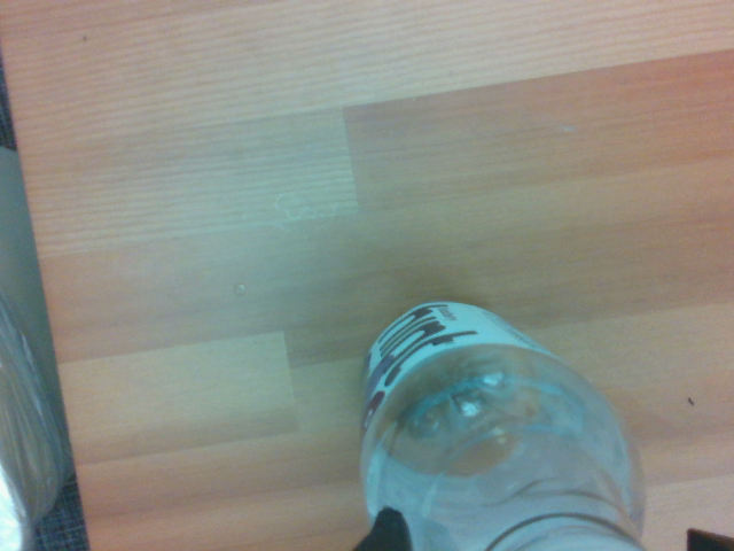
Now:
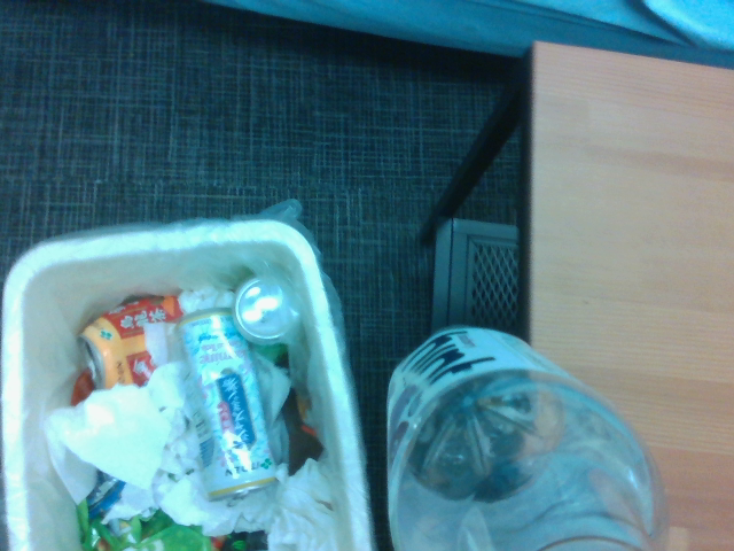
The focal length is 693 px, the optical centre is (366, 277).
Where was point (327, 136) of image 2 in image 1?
out of view
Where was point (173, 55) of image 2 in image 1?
out of view
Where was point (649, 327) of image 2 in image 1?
[239, 80]
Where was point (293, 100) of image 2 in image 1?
out of view
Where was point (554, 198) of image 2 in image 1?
out of view
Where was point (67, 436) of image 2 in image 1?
out of view
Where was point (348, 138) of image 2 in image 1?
out of view
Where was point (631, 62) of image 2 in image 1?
out of view
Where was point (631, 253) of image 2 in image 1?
out of view
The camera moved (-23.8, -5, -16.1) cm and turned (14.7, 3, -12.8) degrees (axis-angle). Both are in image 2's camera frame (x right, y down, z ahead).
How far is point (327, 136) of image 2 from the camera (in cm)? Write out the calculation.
In image 1: out of view, so can't triangulate
Depth ≈ 91.0 cm
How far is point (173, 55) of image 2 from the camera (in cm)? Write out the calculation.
In image 1: out of view, so can't triangulate
Depth ≈ 91.0 cm
